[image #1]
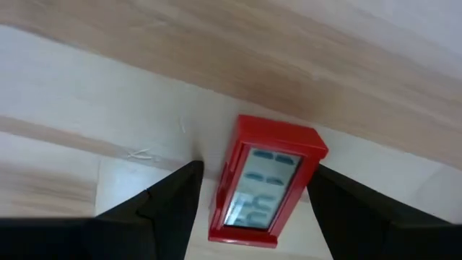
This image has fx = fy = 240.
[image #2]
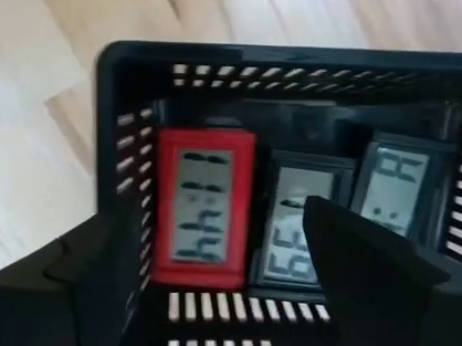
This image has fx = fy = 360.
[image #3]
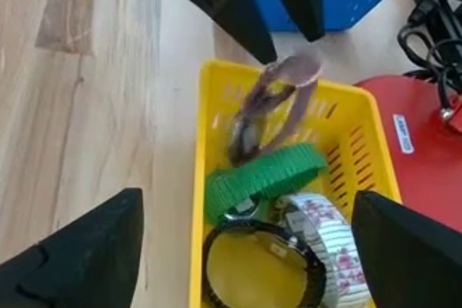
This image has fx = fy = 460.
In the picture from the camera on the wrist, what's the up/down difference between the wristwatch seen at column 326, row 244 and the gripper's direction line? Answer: Should be 8.3 cm down.
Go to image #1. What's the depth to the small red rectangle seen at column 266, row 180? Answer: Looks like 8.8 cm.
